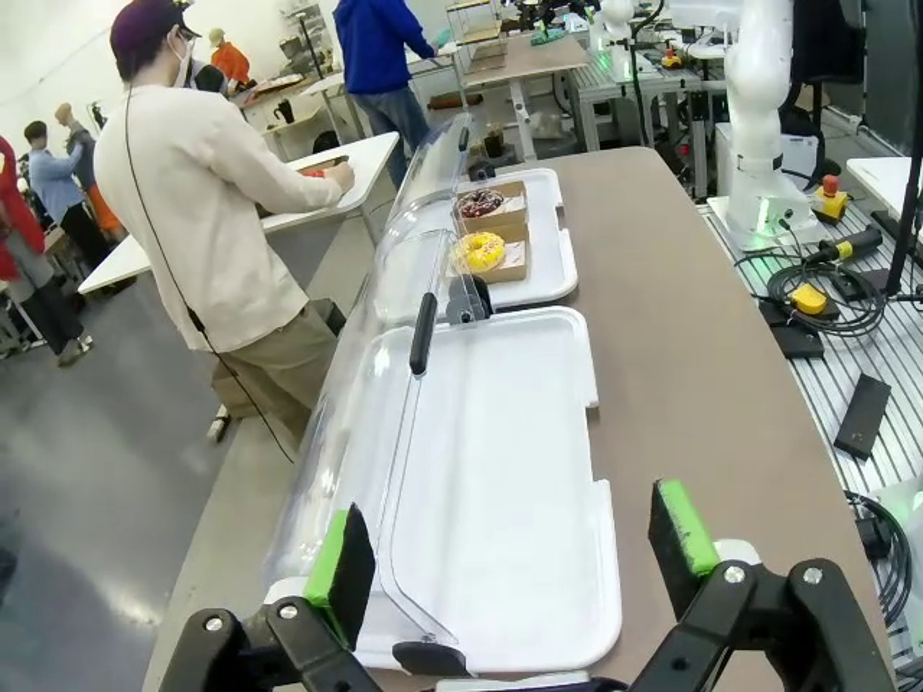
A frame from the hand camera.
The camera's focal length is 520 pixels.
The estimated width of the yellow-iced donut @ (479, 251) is 6.4 centimetres.
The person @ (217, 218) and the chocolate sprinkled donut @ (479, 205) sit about 49.5 centimetres from each other.
